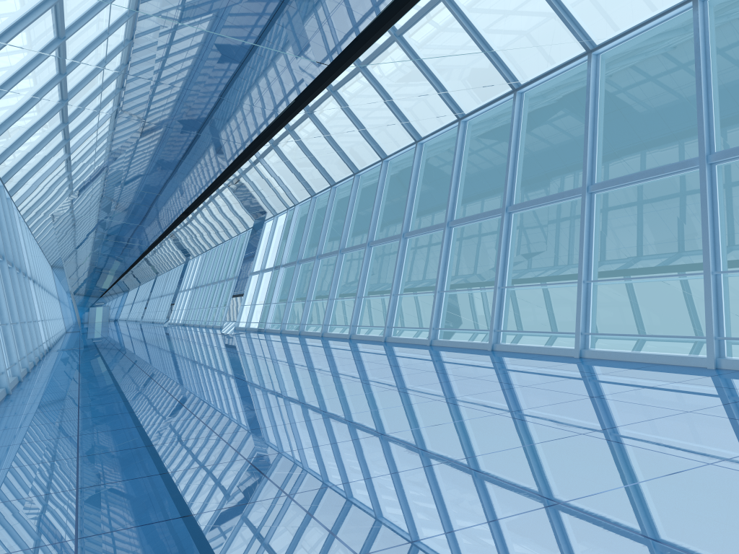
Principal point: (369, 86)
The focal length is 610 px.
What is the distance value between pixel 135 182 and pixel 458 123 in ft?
25.0

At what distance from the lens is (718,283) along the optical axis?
22.0 feet

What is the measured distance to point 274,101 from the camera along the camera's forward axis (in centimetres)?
847

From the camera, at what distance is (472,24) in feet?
22.6

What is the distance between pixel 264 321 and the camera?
38393mm

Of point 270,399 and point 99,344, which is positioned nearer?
point 270,399

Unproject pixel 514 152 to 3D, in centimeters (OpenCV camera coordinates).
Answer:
(265, 121, 1120)

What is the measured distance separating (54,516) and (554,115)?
164 feet

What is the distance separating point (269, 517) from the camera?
115 inches

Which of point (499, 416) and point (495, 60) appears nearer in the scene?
point (499, 416)

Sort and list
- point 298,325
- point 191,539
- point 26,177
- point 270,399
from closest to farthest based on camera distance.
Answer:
point 191,539, point 270,399, point 26,177, point 298,325

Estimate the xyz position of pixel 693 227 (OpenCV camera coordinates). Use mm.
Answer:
(26660, 11611, 50328)

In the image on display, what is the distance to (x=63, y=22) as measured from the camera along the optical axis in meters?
6.89

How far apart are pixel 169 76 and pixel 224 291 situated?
25747 mm

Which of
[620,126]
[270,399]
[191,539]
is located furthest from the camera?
[620,126]

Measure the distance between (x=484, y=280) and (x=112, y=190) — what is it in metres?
29.5

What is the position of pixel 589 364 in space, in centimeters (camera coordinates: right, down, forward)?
(263, 332, 730)

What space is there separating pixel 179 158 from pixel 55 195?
736cm

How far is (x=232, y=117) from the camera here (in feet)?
30.5

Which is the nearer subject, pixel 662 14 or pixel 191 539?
pixel 191 539

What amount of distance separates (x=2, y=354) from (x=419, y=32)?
7599 mm

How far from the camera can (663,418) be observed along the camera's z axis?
430 centimetres

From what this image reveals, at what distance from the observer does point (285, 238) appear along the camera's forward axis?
4115 cm
